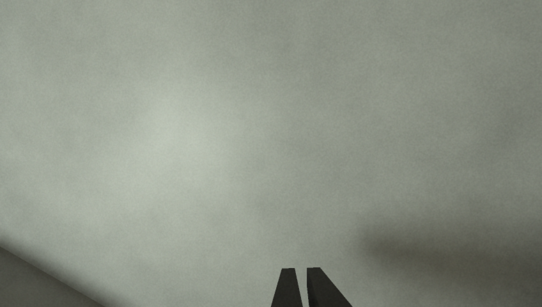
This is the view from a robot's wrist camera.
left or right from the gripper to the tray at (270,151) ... Left
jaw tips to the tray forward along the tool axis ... 1.7 inches
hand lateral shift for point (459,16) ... Right 2.3 inches
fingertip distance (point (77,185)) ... 4.9 inches
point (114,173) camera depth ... 6.9 inches
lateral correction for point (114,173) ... Left
